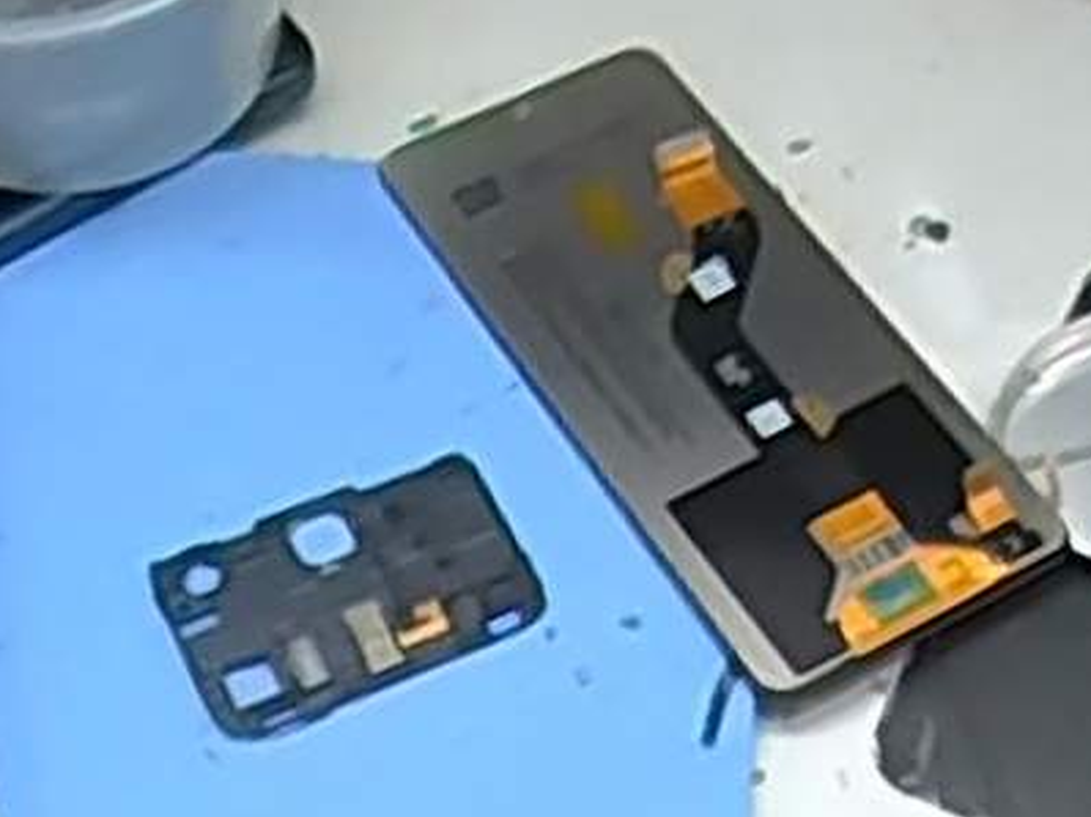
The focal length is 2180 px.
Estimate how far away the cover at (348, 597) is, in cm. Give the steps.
Edge pixels: (187, 670), (513, 530)
Real size ~ 7.0 cm
Size in the image = sqrt((513 - 187)**2 + (670 - 530)**2) = 355 px
Distance from the camera = focal length * real size / size in the image = 2180 * 7.0 / 355 = 43.0 cm
